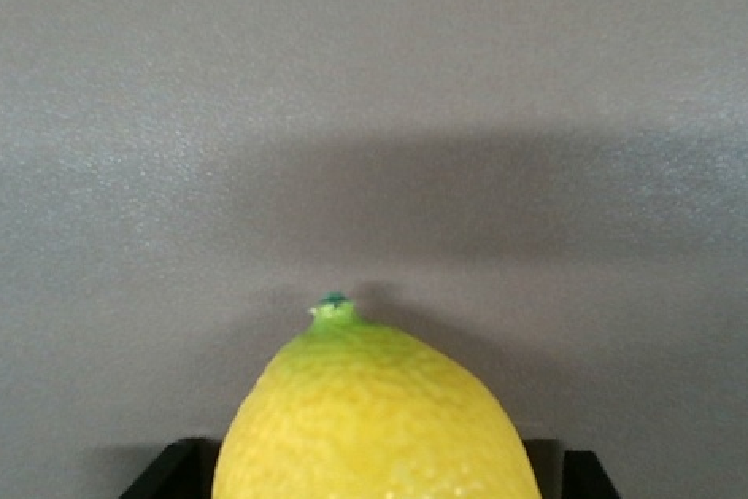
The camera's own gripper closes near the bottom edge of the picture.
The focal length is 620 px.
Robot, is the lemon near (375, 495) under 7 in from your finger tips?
Yep.
